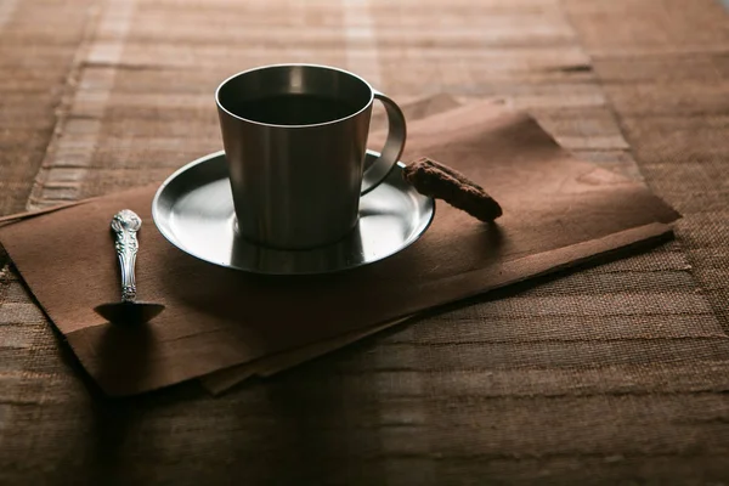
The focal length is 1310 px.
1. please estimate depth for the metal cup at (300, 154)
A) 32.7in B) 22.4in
B) 22.4in
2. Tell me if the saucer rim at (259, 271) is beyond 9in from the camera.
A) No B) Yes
B) Yes
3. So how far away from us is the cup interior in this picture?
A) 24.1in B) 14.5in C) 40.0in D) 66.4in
A) 24.1in
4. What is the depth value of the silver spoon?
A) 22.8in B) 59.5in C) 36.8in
A) 22.8in
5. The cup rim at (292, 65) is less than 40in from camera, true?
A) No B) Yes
B) Yes
